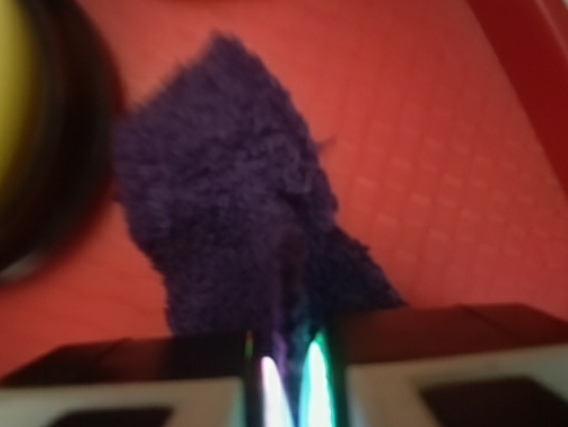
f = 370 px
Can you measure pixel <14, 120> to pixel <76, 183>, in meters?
roughly 0.023 m
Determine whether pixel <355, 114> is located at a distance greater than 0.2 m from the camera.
no
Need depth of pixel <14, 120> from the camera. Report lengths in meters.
roughly 0.066 m
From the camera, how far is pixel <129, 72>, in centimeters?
roughly 10.0 cm
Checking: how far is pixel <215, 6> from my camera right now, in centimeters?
roughly 10.3 cm
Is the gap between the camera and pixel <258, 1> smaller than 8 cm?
no
